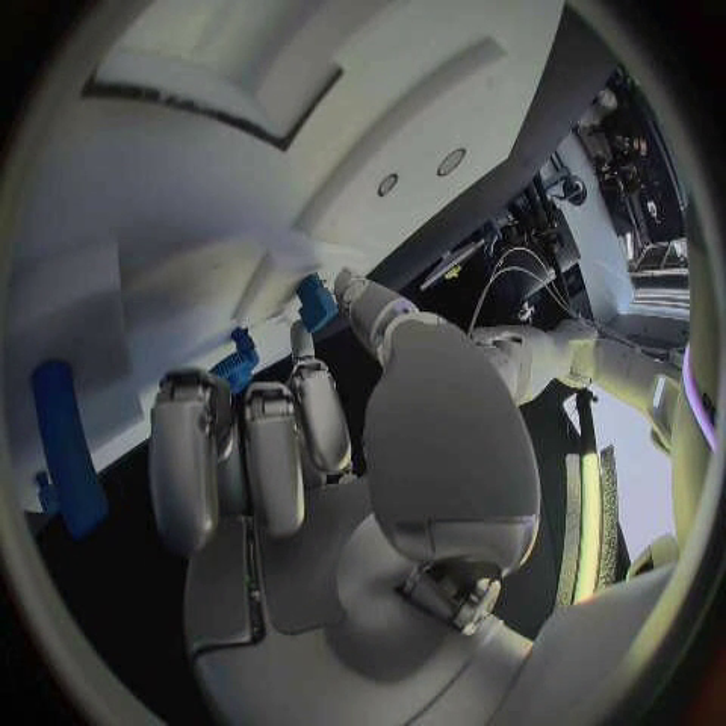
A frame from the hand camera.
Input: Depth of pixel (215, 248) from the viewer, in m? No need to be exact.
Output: Somewhere near 0.06 m.
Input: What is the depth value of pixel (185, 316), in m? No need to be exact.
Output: 0.08 m or so.
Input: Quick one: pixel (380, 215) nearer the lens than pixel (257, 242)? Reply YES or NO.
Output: NO
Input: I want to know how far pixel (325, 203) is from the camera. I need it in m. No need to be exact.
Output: That's 0.08 m.
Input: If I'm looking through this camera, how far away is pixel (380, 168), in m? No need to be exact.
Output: Looks like 0.08 m.
